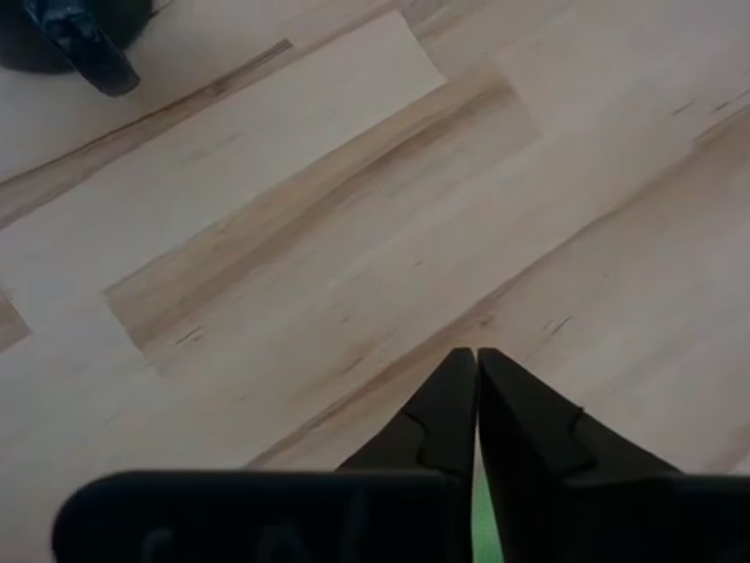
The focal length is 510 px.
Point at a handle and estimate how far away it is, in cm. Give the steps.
Position in the image: (71, 33)
Opposite edges: (65, 55), (99, 28)
Size in the image = √((99 − 65)² + (55 − 28)²) = 43 px
Real size ≈ 1.4 cm
Distance from the camera = focal length × real size ÷ size in the image = 510 × 1.4 ÷ 43 = 16.6 cm
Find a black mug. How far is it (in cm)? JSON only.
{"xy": [17, 46], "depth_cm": 18.7}
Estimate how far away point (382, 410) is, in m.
0.223
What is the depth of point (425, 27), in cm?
23.9
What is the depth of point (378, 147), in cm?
23.1
